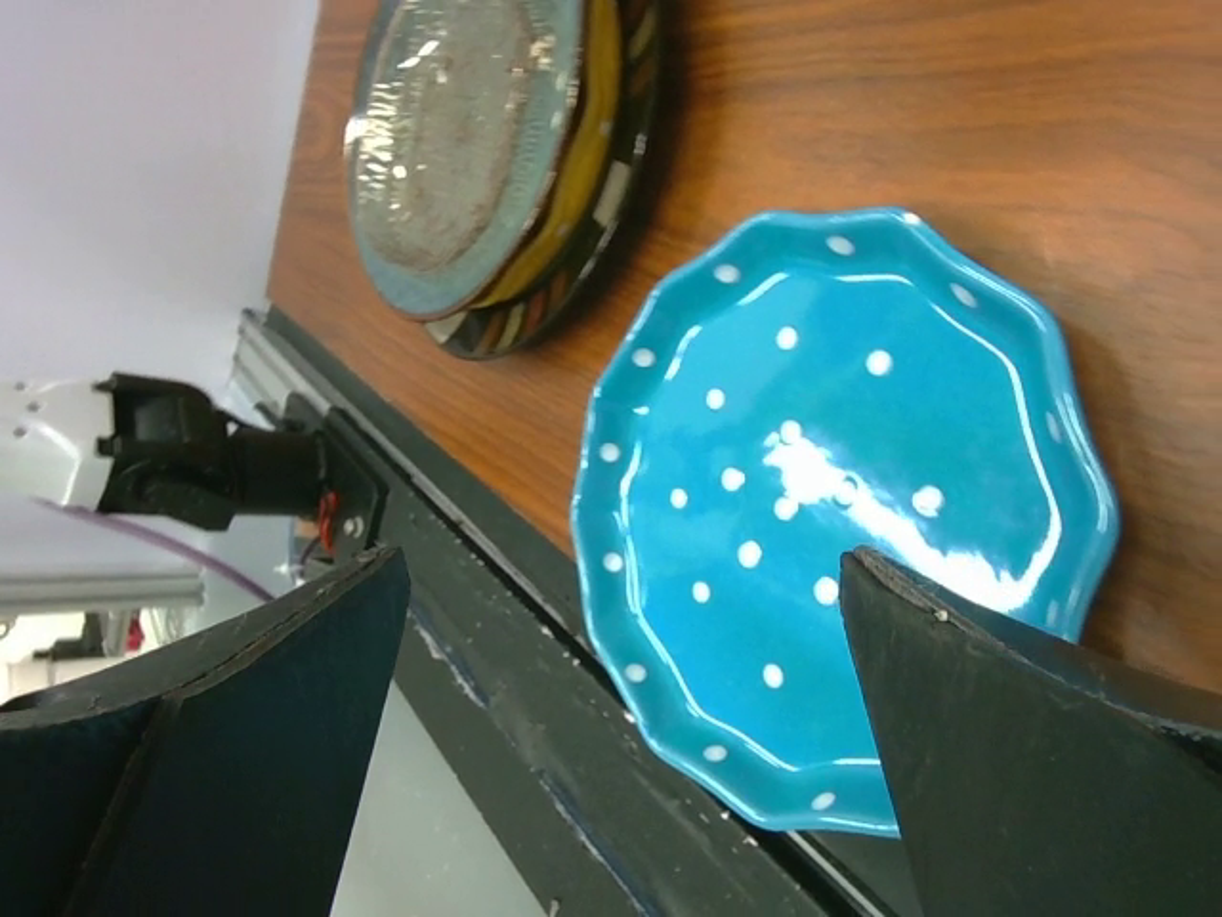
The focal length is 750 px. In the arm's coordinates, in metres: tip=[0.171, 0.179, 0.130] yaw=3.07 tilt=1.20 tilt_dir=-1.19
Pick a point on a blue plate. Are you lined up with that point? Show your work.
Blue plate: at (833, 386)
Going straight down, the gripper lands at: (915, 559)
Error right in the picture ≈ -0.020 m
Error up in the picture ≈ 0.056 m
Picture right, in the arm's axes = (cos(yaw), sin(yaw)) = (cos(3.07), sin(3.07)) = (-0.997, 0.072)
Picture up, in the arm's axes = (-sin(yaw), cos(yaw)) = (-0.072, -0.997)
Move = error right × picture right + error up × picture up = -0.020 × (-0.997, 0.072) + 0.056 × (-0.072, -0.997) = (0.016, -0.057) m
Target = tip + move = (0.171, 0.179) + (0.016, -0.057) = (0.187, 0.122) m
Length of the move = √(0.016² + (-0.057)²) = 0.059 m
Lined up (within 0.02 m)? 0.059 ≥ 0.02, so no
